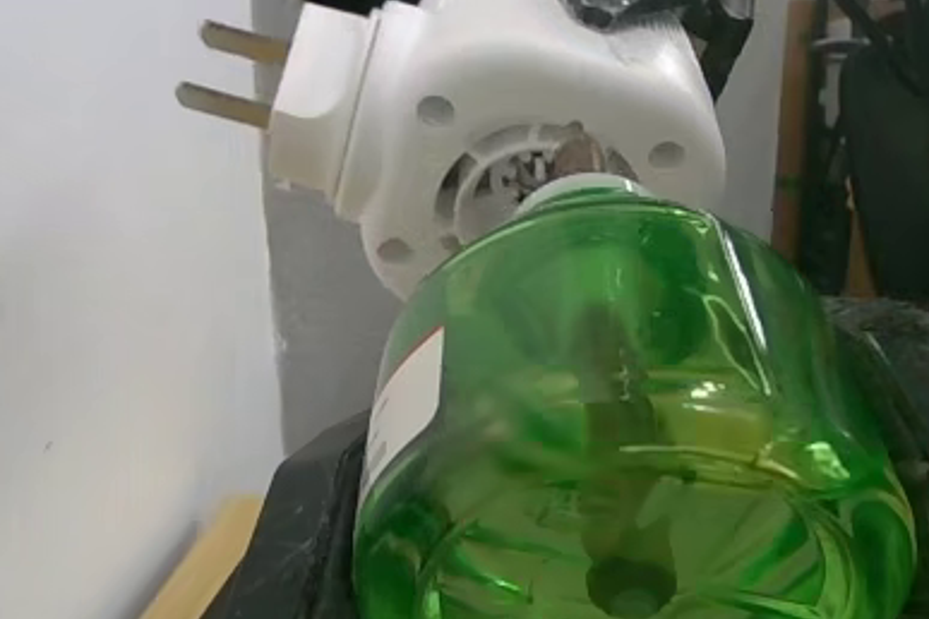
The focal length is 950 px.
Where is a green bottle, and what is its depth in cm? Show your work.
Position in the image: (634, 531)
Endpoints: (357, 586), (839, 370)
Apparent size = √((839 - 357)² + (586 - 370)²) = 528 px
True size ≈ 4.0 cm
Distance from the camera = focal length × true size / apparent size = 950 × 4.0 / 528 = 7.2 cm
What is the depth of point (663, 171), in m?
0.14
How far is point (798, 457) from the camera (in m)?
0.07
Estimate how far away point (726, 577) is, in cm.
7.3
